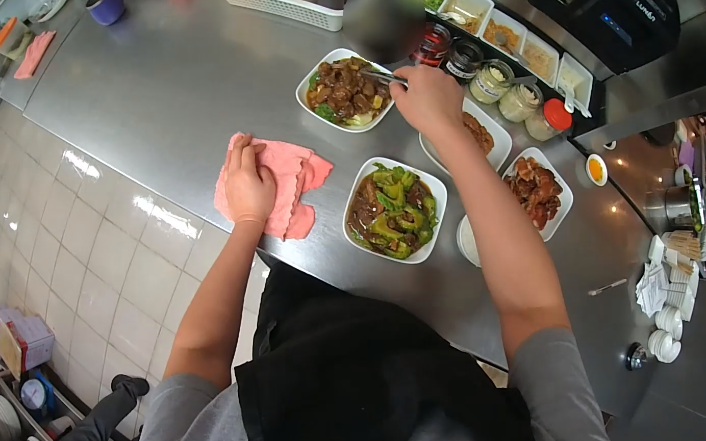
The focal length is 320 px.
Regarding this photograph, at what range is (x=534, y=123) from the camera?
545mm

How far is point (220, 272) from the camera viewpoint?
1.234 feet

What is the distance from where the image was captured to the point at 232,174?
0.464 meters

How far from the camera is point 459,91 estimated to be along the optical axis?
1.195 ft

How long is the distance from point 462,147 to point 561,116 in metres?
0.328

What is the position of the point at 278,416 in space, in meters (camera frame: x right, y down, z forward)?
(-0.050, 0.124, 0.169)

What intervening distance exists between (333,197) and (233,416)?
392mm

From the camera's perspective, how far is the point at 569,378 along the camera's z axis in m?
0.197

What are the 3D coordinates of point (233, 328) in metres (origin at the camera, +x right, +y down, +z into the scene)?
(-0.151, 0.131, 0.356)

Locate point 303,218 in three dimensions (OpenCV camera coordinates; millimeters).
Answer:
(-81, -4, 512)

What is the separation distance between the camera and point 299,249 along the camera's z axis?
1.673 feet

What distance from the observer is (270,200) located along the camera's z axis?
0.483 m

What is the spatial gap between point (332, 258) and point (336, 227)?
0.166 feet

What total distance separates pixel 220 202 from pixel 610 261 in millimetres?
891

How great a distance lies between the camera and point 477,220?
33.7 cm

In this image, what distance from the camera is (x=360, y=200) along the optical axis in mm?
492
